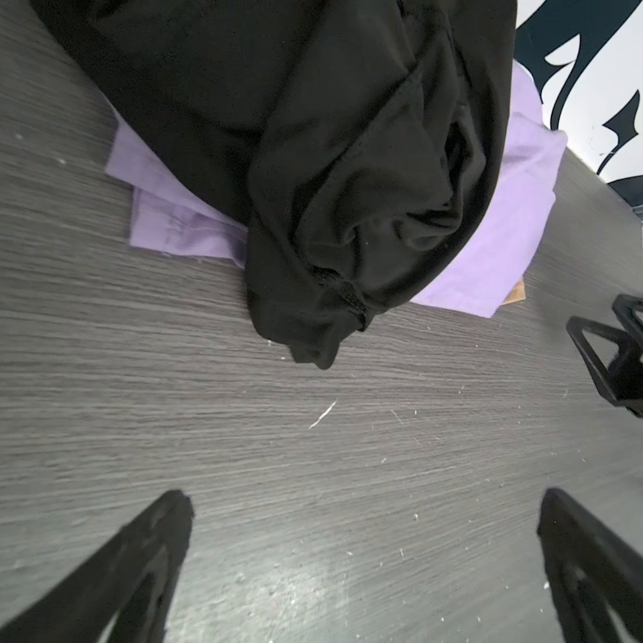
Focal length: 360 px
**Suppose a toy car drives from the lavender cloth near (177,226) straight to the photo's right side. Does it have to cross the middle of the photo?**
Yes.

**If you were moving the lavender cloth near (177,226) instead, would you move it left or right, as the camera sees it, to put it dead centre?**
Right.

